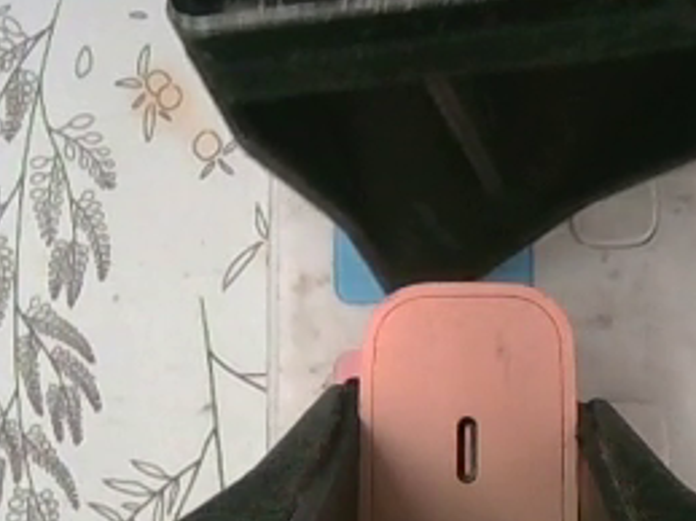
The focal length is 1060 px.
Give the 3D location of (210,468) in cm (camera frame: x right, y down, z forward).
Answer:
(-2.6, 4.0, 20.9)

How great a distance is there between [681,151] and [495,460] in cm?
4.5

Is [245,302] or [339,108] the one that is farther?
[245,302]

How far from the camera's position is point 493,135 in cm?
13.4

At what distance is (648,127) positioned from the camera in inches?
5.09

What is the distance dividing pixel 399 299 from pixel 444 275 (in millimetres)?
31

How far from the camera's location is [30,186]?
0.221 metres

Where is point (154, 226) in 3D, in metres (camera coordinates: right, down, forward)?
(-0.038, -0.007, 0.218)

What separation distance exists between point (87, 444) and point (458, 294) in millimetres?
104

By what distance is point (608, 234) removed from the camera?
0.585ft

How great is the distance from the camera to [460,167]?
14.3cm

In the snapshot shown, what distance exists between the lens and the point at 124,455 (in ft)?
0.692

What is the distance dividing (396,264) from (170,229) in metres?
0.067

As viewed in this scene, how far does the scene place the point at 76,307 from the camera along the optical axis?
0.216m

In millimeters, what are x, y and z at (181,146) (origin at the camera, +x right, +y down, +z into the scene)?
(-33, -23, 220)

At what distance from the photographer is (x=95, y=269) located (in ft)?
0.713

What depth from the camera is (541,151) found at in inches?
5.44

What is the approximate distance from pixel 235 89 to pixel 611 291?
0.091 m
